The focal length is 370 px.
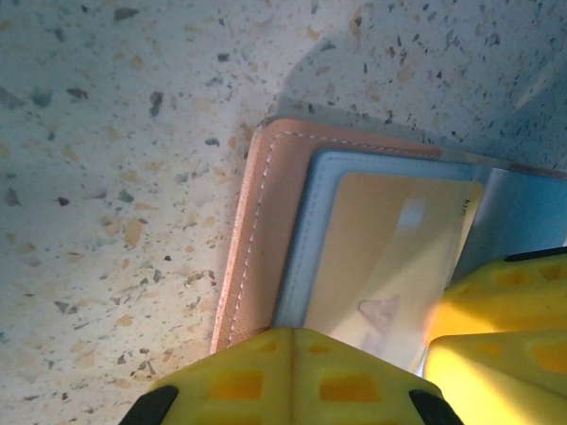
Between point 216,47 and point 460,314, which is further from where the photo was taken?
point 460,314

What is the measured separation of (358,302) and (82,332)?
0.219 feet

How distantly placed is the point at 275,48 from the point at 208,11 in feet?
0.048

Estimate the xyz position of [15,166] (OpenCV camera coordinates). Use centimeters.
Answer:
(-4.2, -0.7, 5.8)

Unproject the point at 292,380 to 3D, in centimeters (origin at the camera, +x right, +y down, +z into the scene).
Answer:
(0.2, 3.0, 6.6)

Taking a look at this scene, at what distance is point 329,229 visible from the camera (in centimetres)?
8.6

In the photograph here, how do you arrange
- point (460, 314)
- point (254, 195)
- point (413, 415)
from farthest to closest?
point (460, 314), point (254, 195), point (413, 415)

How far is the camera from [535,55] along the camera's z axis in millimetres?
121

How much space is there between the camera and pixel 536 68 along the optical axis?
4.86 inches

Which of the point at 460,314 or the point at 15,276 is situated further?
the point at 460,314

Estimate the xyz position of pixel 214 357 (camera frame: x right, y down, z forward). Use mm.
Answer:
(-14, 29, 74)

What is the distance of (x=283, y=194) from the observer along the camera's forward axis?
3.16 inches

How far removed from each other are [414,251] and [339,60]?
56 mm

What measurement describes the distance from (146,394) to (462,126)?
110mm

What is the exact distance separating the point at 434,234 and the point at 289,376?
63 mm

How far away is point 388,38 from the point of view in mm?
87

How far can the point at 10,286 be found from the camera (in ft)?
0.207

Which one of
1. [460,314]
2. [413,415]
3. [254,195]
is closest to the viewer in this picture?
[413,415]

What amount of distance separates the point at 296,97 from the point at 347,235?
3.5 cm

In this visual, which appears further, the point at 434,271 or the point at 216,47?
the point at 434,271

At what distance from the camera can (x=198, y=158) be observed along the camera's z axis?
0.239 feet

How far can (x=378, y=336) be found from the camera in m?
0.111

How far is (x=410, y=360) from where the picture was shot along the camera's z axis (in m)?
0.124
